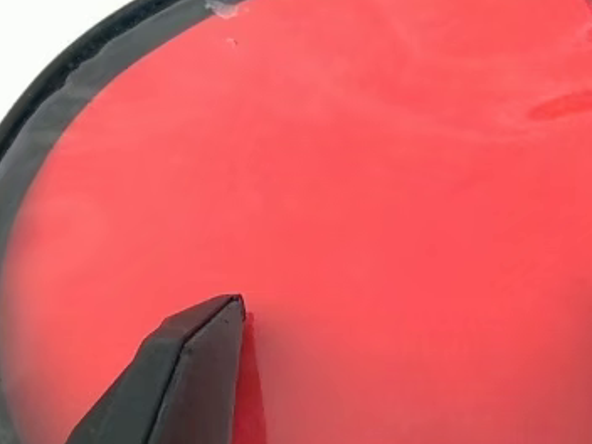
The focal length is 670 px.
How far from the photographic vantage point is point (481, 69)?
15.9 centimetres

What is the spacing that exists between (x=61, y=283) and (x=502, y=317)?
9.3cm

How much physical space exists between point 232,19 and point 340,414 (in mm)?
114

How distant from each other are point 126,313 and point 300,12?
0.301 feet

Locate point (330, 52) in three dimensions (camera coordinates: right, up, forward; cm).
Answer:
(0.9, 4.2, 17.3)

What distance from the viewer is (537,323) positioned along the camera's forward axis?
12.1 cm

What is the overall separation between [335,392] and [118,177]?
2.98 inches

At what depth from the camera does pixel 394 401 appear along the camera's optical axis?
0.389 ft

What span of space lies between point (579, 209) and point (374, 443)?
64mm

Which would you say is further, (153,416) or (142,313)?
(142,313)

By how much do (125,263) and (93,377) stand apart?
26 mm

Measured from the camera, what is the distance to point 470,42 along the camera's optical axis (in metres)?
0.164

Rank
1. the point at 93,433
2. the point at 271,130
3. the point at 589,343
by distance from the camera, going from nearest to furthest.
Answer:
the point at 93,433
the point at 589,343
the point at 271,130

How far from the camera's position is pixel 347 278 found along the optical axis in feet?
0.444

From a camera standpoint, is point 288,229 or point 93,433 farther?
point 288,229

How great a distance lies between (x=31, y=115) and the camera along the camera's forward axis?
179 millimetres

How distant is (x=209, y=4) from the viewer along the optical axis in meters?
0.191

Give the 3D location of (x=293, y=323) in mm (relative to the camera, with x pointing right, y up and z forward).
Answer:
(0, -20, 132)

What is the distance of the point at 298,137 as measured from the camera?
0.523 ft

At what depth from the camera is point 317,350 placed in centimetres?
12.8

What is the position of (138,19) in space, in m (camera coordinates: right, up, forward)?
(-0.042, 0.055, 0.194)

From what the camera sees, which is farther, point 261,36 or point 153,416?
point 261,36

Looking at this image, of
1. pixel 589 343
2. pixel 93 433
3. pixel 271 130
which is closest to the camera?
pixel 93 433
